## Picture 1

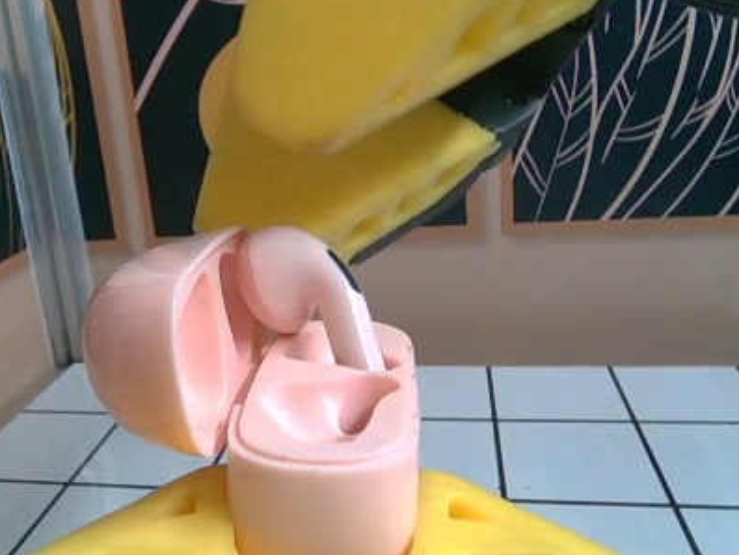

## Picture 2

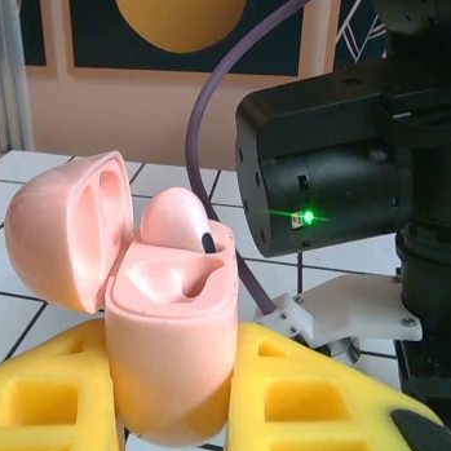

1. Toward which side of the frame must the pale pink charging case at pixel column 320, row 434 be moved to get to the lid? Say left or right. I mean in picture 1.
left
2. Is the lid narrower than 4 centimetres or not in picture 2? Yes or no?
yes
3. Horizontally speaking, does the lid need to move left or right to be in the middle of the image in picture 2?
right
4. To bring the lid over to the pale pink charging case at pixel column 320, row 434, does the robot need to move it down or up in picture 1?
down
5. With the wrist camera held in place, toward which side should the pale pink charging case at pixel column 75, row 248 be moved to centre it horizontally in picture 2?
right
